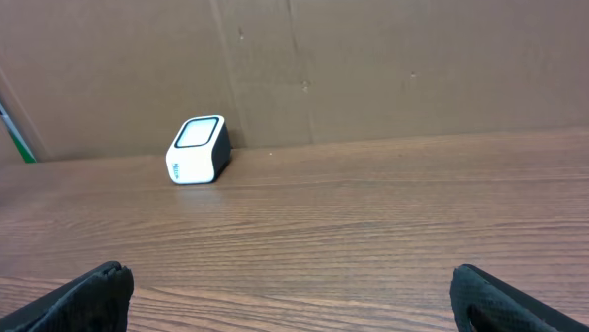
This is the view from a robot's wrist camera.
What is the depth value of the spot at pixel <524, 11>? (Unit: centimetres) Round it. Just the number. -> 46
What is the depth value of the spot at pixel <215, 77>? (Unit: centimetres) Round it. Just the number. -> 64
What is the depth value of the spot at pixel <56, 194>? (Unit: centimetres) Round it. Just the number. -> 66
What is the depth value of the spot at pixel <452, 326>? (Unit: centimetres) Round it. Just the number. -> 26
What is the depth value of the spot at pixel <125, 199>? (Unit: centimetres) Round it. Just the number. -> 58
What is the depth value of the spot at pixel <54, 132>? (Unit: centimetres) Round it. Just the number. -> 84
